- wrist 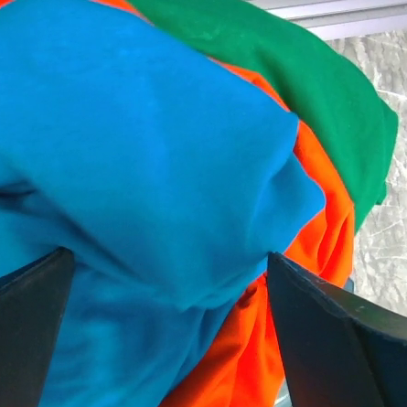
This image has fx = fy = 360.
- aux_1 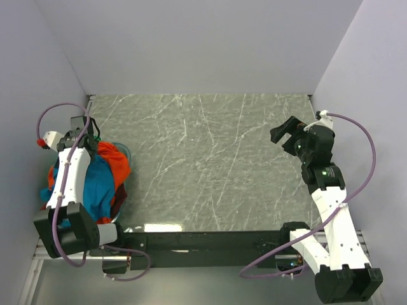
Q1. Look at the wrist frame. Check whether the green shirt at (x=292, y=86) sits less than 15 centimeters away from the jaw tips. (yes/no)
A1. yes

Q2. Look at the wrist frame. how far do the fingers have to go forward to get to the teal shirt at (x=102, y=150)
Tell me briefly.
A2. 1.8 centimeters along the approach axis.

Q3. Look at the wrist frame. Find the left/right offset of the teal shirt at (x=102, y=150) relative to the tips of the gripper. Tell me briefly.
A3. Should be 2.3 centimeters to the left.

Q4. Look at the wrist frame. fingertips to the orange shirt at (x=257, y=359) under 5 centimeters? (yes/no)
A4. no

